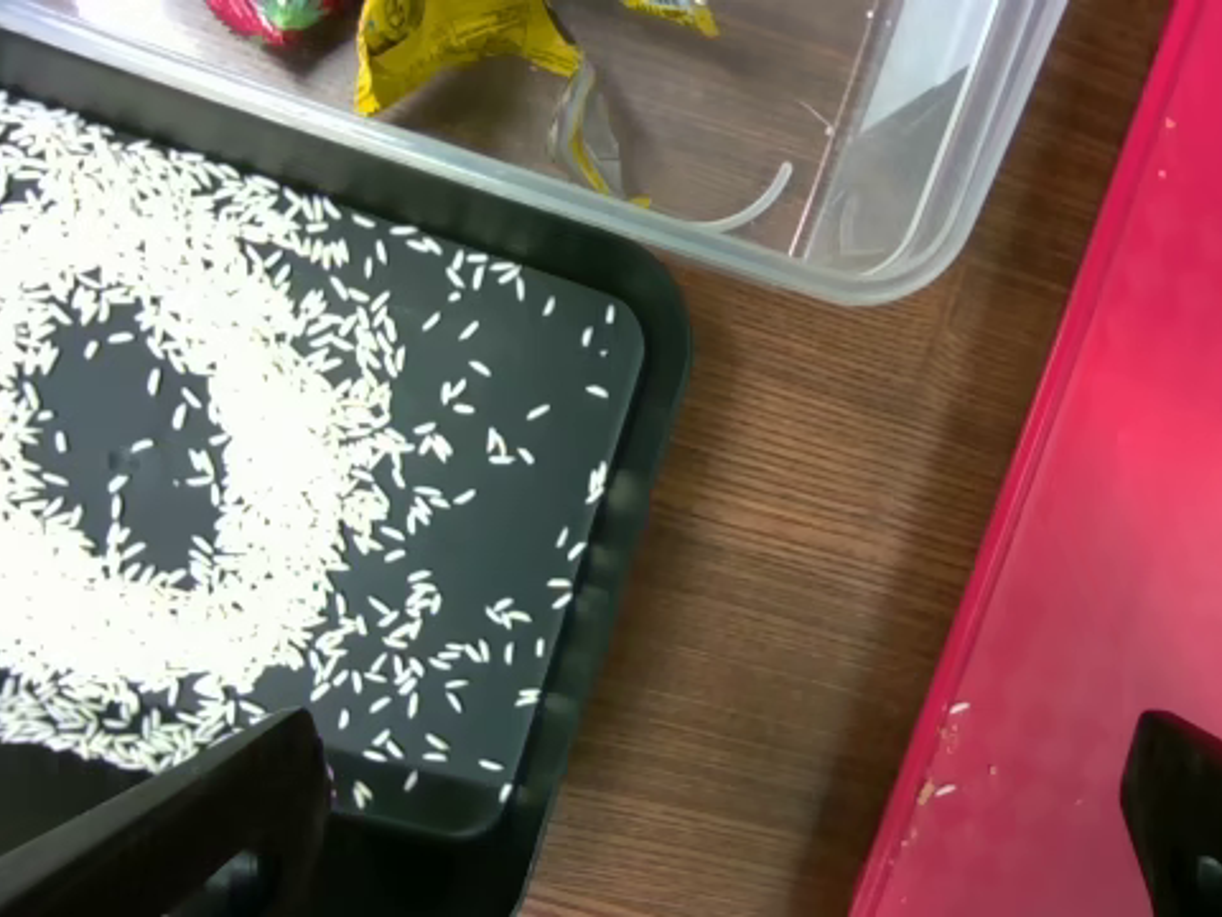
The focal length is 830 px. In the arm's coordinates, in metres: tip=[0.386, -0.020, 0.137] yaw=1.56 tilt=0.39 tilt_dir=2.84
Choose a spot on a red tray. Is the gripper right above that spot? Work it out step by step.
Red tray: at (1220, 574)
Spot straight below the gripper: (670, 535)
Offset right in the image ≈ 0.175 m
Offset up in the image ≈ -0.015 m
Image right, in the arm's axes = (cos(yaw), sin(yaw)) = (cos(1.56), sin(1.56)) = (0.011, 1.000)
Image up, in the arm's axes = (-sin(yaw), cos(yaw)) = (-1.000, 0.011)
Move = offset right · image right + offset up · image up = 0.175 · (0.011, 1.000) + (-0.015) · (-1.000, 0.011) = (0.017, 0.175) m
Goal = tip + move = (0.386, -0.020) + (0.017, 0.175) = (0.403, 0.155) m
Length of the move = √(0.017² + 0.175²) = 0.176 m
Lined up (within 0.02 m)? 0.176 ≥ 0.02, so no
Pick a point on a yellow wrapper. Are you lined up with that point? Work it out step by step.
Yellow wrapper: at (406, 39)
Spot straight below the gripper: (670, 535)
Offset right in the image ≈ -0.058 m
Offset up in the image ≈ 0.116 m
Image right, in the arm's axes = (cos(yaw), sin(yaw)) = (cos(1.56), sin(1.56)) = (0.011, 1.000)
Image up, in the arm's axes = (-sin(yaw), cos(yaw)) = (-1.000, 0.011)
Move = offset right · image right + offset up · image up = -0.058 · (0.011, 1.000) + 0.116 · (-1.000, 0.011) = (-0.117, -0.057) m
Goal = tip + move = (0.386, -0.020) + (-0.117, -0.057) = (0.269, -0.077) m
Length of the move = √((-0.117)² + (-0.057)²) = 0.130 m
Lined up (within 0.02 m)? 0.130 ≥ 0.02, so no
